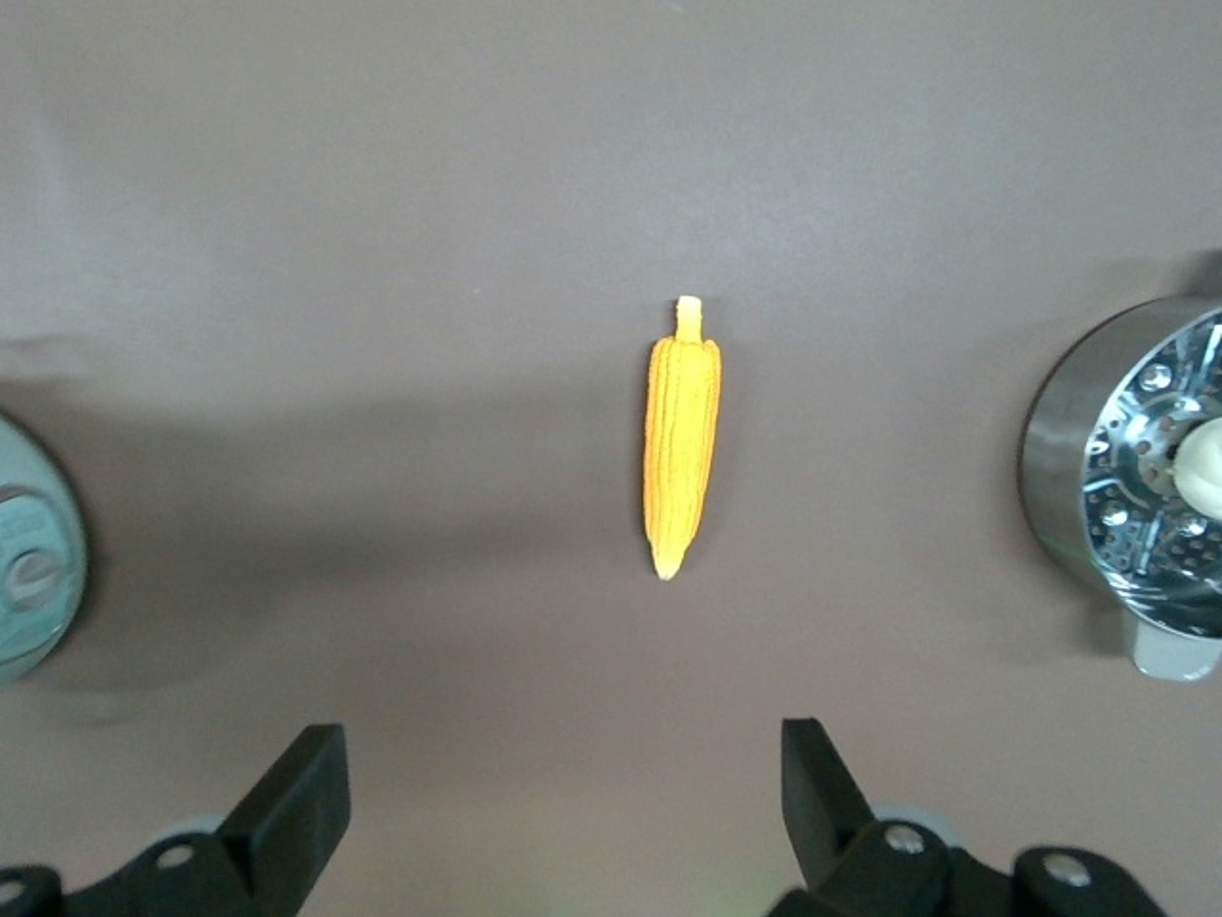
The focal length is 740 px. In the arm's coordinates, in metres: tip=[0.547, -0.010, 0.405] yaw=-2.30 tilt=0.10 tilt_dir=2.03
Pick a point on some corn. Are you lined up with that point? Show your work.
Corn: pixel (682, 440)
Where the gripper would land: (615, 429)
Error right in the picture: about 0.048 m
Error up in the picture: about -0.003 m
Picture right, in the arm's axes = (cos(yaw), sin(yaw)) = (cos(-2.30), sin(-2.30)) = (-0.666, -0.746)
Picture up, in the arm's axes = (-sin(yaw), cos(yaw)) = (0.746, -0.666)
Move = error right * picture right + error up * picture up = 0.048 * (-0.666, -0.746) + (-0.003) * (0.746, -0.666) = (-0.034, -0.034) m
New position = tip + move = (0.547, -0.010) + (-0.034, -0.034) = (0.513, -0.044) m
Length of the move = sqrt((-0.034)^2 + (-0.034)^2) = 0.048 m
Lined up (within 0.02 m)? 0.048 >= 0.02, so no
